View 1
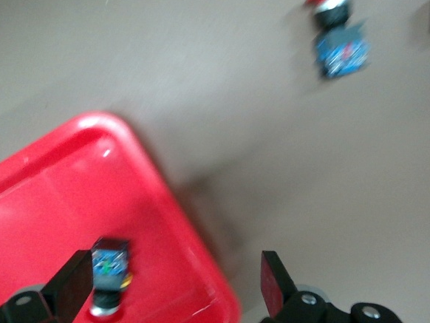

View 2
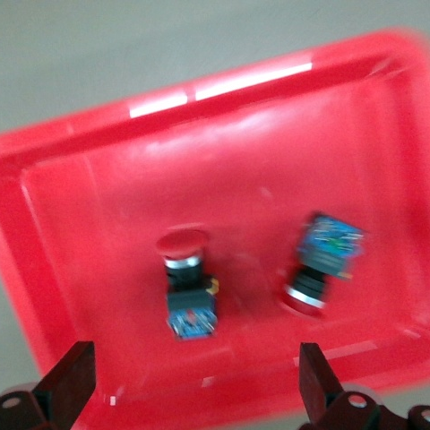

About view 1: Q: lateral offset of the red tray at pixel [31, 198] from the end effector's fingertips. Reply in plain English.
The off-center distance of the red tray at pixel [31, 198] from the gripper centerline is 0.159 m to the left.

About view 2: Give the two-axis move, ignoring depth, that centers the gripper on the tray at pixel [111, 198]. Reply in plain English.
Lining up the fingers on the tray at pixel [111, 198] means moving them 0.077 m to the left and 0.068 m up.

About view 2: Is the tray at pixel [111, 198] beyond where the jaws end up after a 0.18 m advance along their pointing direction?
no

